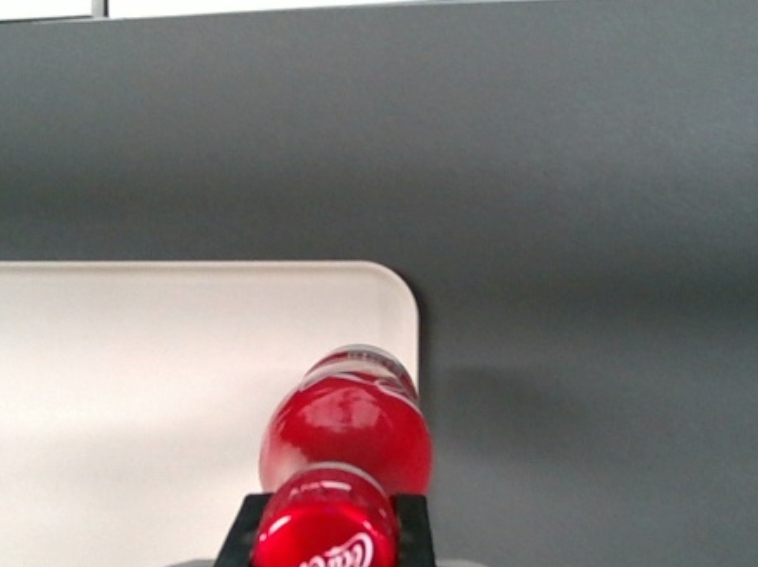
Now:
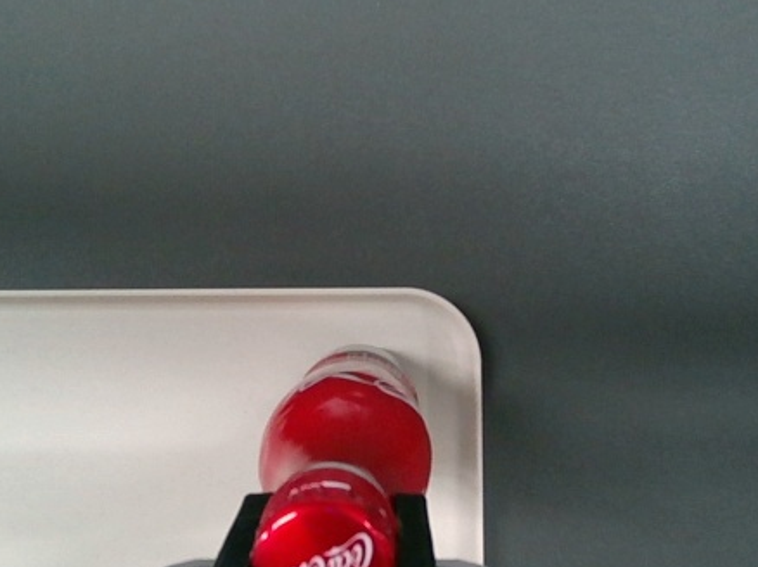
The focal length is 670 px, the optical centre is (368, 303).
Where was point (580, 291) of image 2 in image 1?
[498, 264]
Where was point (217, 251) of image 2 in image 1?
[220, 231]
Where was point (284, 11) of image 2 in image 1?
[272, 42]
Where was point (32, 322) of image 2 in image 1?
[81, 285]
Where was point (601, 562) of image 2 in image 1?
[508, 470]
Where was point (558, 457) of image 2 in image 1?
[477, 391]
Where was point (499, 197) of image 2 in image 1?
[437, 191]
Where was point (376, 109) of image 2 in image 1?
[342, 121]
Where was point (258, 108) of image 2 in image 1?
[251, 119]
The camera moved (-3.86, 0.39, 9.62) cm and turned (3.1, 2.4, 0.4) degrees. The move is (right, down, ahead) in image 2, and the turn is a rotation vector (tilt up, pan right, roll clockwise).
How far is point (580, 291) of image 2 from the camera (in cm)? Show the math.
Match in image 1: (498, 264)
Lens distortion: small
Corrected for the turn = (498, 264) rotated by (-3.1, -2.4, -0.4) degrees = (469, 300)
Shift in x = 469 - 580 = -111 px
Pixels from centre = 469 - 368 = 101 px
Depth = (focal length × move right - pixels from centre × move ahead) / shift = (670 × (-3.86) - 101 × 9.62) / (-111) = (-2586.2 - 971.62) / (-111) = -3557.82 / (-111) = 32.1 cm
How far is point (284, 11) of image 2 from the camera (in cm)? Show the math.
Match in image 1: (272, 42)
Lens distortion: small
Corrected for the turn = (272, 42) rotated by (-3.1, -2.4, -0.4) degrees = (244, 82)
Shift in y = 82 - 11 = 71 px
Pixels from centre = 82 - 303 = -221 px
Depth = (focal length × move down - pixels from centre × move ahead) / shift = (670 × 0.39 - (-221) × 9.62) / 71 = (261.3 - (-2126.02)) / 71 = 2387.32 / 71 = 33.6 cm
